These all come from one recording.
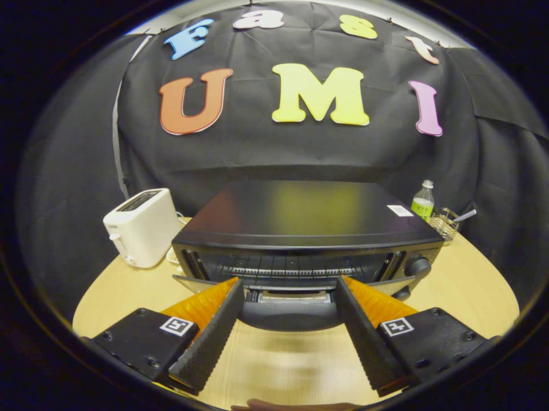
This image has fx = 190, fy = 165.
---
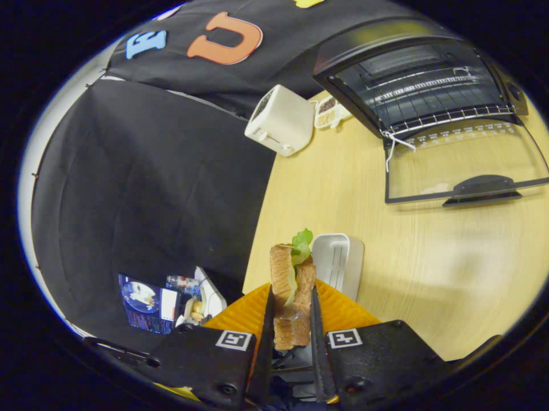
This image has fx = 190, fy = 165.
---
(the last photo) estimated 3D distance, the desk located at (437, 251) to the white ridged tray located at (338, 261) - 168 mm
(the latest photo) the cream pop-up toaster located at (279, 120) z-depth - 425 mm
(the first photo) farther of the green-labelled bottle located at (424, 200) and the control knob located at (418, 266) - the green-labelled bottle
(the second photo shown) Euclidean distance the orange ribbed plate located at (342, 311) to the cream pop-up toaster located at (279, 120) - 465 mm
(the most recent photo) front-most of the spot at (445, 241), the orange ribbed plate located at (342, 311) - the orange ribbed plate located at (342, 311)
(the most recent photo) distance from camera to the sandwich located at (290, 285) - 117 mm
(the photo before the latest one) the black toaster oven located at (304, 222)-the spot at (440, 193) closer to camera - the black toaster oven located at (304, 222)
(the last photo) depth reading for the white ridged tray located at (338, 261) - 294 mm
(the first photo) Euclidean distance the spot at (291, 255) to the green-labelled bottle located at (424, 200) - 406 mm
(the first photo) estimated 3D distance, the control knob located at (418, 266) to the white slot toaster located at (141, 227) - 515 mm
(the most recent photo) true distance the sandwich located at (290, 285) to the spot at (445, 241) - 217 mm
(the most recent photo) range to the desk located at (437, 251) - 169 mm
